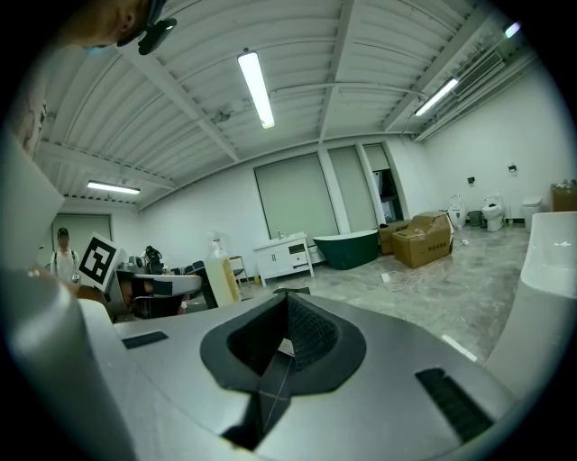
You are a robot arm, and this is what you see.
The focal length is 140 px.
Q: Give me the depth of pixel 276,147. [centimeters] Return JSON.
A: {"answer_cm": 270.6}
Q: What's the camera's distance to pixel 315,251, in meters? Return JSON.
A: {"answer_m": 2.778}
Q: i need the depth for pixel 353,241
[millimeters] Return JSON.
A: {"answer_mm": 2170}
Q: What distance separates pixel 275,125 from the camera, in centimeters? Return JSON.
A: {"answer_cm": 220.4}
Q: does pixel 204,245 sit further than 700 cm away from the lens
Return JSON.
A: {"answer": false}
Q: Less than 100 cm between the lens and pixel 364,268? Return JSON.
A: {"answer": false}
